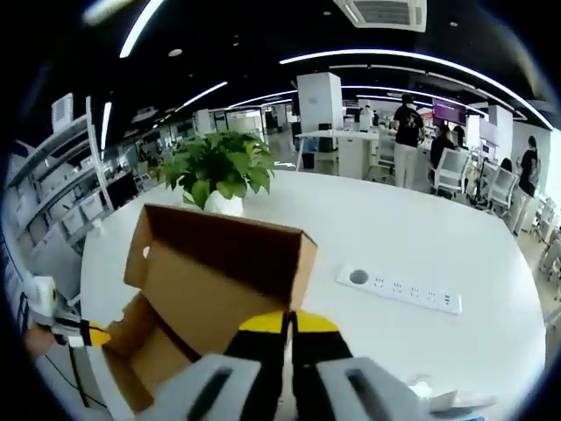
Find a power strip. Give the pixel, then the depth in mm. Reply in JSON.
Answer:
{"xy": [399, 290], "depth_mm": 310}

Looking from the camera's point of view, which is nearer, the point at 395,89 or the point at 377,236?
the point at 377,236

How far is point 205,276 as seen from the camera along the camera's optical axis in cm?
18.5

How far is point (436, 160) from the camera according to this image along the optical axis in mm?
1697

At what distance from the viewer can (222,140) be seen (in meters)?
0.449

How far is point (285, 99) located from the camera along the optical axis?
5.070 m

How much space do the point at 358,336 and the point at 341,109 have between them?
19.862 ft

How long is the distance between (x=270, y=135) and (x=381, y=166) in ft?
14.054

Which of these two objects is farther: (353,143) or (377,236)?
(353,143)

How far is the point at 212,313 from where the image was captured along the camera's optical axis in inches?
6.43

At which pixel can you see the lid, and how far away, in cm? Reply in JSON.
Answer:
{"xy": [219, 263], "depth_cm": 18.2}

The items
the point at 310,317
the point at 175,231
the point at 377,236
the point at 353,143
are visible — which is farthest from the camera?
the point at 353,143

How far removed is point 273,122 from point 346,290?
6.419 meters

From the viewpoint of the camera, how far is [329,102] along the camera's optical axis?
4.259 m

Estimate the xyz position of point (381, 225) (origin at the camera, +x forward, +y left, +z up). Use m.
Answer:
(0.505, -0.280, -0.001)

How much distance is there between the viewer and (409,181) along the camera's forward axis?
216.1cm

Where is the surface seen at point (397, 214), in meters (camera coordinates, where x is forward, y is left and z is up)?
(0.551, -0.372, 0.038)

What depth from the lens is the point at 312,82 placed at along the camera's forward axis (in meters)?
4.095

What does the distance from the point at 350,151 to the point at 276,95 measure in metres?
4.154
